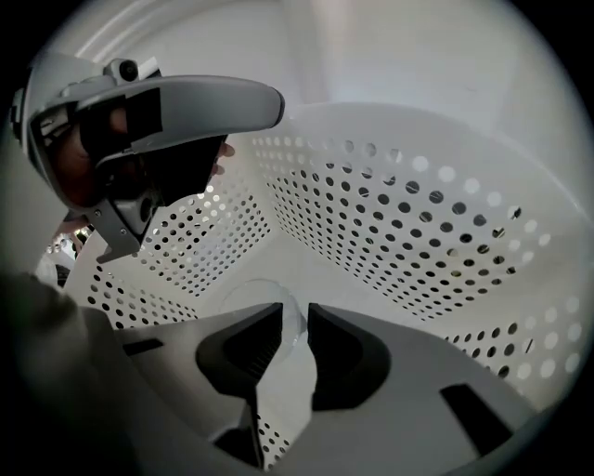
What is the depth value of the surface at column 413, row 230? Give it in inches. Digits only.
3.4
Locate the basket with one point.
column 398, row 215
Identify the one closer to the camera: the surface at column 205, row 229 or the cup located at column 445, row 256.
No cup in view
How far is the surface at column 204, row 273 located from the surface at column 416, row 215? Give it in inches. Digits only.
11.8
